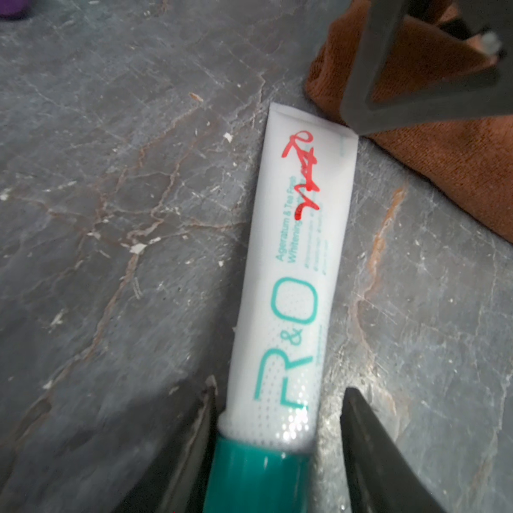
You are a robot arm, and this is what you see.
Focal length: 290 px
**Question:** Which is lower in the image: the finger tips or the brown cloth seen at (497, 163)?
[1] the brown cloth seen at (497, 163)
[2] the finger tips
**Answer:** [2]

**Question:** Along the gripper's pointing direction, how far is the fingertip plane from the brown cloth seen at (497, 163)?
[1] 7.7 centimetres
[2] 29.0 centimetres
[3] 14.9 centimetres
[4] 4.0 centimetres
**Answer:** [1]

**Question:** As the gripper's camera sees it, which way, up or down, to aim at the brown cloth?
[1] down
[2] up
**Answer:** [2]

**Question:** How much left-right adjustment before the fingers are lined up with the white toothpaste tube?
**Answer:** left: 0.4 centimetres

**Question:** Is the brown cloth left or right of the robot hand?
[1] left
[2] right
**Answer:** [2]

